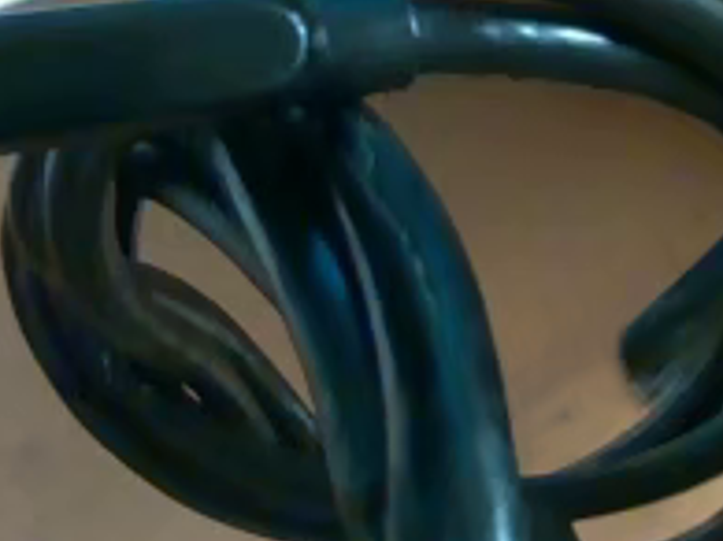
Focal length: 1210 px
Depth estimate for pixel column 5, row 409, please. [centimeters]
Around 55.2 centimeters.

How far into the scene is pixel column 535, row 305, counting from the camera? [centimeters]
I'd estimate 65.8 centimeters.

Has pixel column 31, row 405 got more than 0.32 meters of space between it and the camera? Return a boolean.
true

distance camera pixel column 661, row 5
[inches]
That's 3.6 inches.

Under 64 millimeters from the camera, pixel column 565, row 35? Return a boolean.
false

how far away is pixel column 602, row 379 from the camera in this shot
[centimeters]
Approximately 62.9 centimeters.

